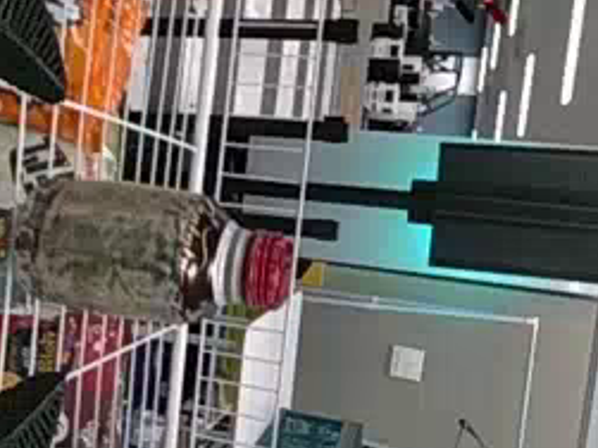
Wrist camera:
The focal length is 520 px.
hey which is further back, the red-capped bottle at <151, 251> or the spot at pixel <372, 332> the spot at pixel <372, 332>
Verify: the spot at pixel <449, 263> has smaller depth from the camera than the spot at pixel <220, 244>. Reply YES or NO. NO
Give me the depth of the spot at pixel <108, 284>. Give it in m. 0.23 metres
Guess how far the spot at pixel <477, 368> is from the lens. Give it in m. 1.96 metres
